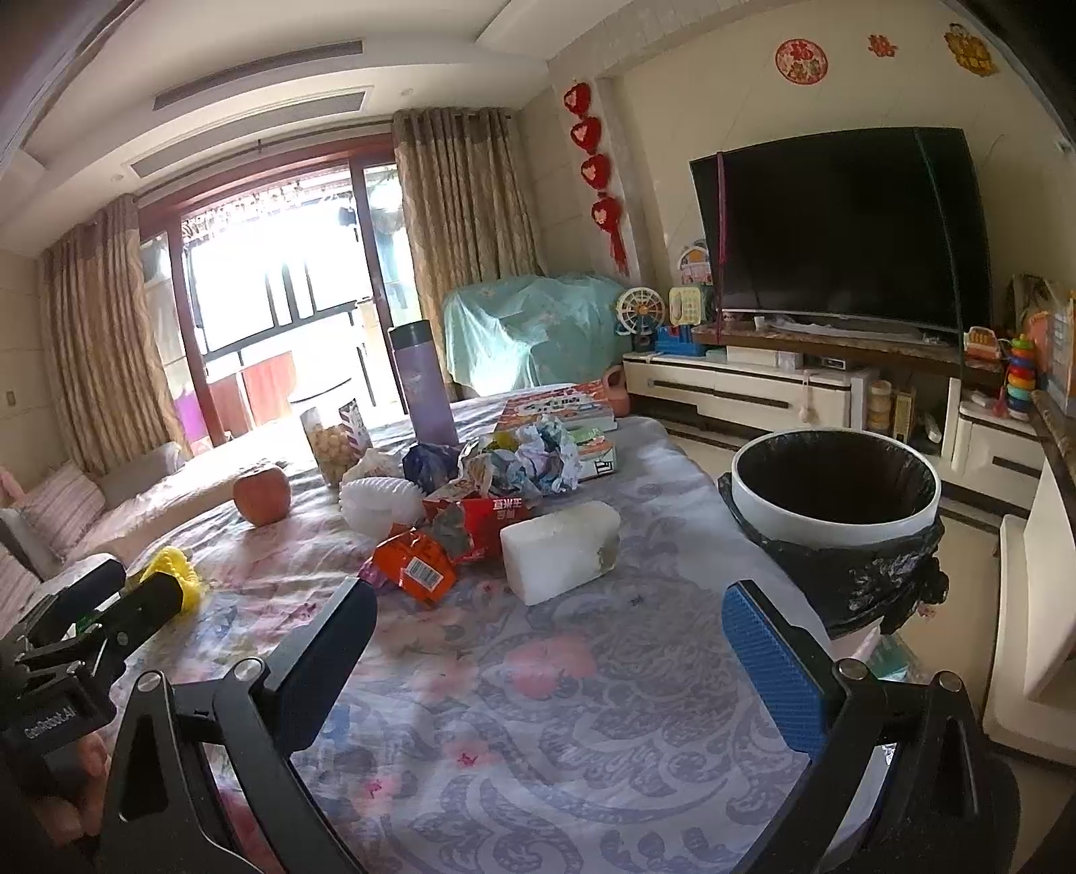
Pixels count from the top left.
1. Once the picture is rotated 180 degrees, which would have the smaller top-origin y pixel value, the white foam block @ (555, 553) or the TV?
the white foam block
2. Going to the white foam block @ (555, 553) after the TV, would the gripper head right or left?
left
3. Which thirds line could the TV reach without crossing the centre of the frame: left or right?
right
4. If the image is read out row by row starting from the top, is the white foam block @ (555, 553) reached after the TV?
yes
